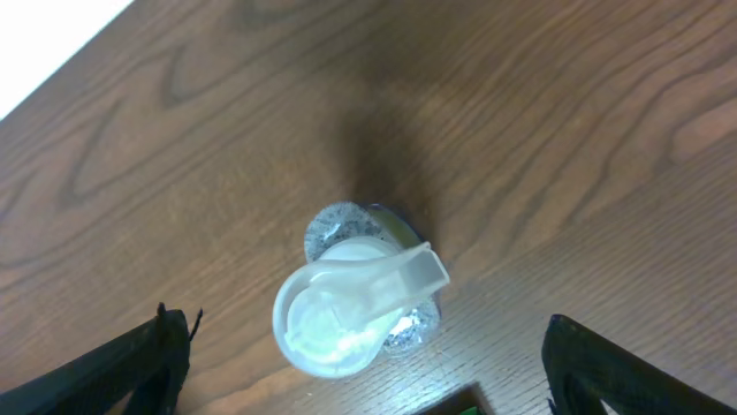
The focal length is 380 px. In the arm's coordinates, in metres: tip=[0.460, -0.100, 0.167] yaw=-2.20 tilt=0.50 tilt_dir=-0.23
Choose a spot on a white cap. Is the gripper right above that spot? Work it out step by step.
White cap: at (324, 300)
Going straight down, the gripper lands at: (375, 327)
Offset right in the picture ≈ -0.016 m
Offset up in the picture ≈ 0.007 m
Picture right, in the arm's axes = (cos(yaw), sin(yaw)) = (cos(-2.20), sin(-2.20)) = (-0.589, -0.808)
Picture up, in the arm's axes = (-sin(yaw), cos(yaw)) = (0.808, -0.589)
Move = offset right * picture right + offset up * picture up = -0.016 * (-0.589, -0.808) + 0.007 * (0.808, -0.589) = (0.015, 0.009) m
Goal = tip + move = (0.460, -0.100) + (0.015, 0.009) = (0.475, -0.091) m
Length of the move = sqrt(0.015^2 + 0.009^2) = 0.017 m
Lined up (within 0.02 m)? 0.017 < 0.02, so yes
